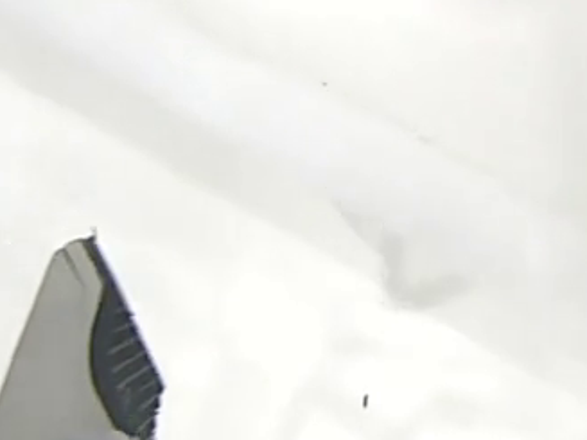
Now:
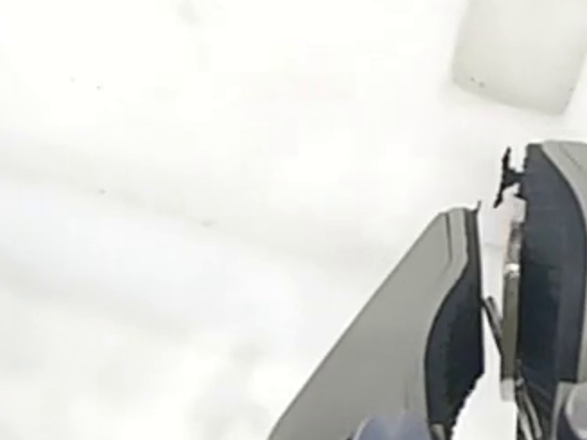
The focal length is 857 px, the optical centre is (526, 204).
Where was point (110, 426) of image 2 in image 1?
[275, 326]
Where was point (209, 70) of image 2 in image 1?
out of view
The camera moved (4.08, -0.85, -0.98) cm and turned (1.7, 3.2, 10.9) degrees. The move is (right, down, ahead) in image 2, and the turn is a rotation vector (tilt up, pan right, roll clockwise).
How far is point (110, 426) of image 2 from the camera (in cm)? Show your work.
In image 1: (275, 326)
Lens distortion: small
Without the rotation = (275, 326) rotated by (-1.7, -3.2, -10.9) degrees = (252, 405)
Disparity in x = 252 - 110 = 142 px
Pixels from centre = 252 - 526 = -274 px
Depth = (focal length * move right - pixels from centre * move ahead) / disparity = (857 * 4.08 - (-274) * (-0.98)) / 142 = (3496.56 - 268.52) / 142 = 3228.04 / 142 = 22.7 cm
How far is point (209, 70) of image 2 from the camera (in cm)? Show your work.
In image 1: out of view, so can't triangulate
Estimated depth ~ 19.3 cm
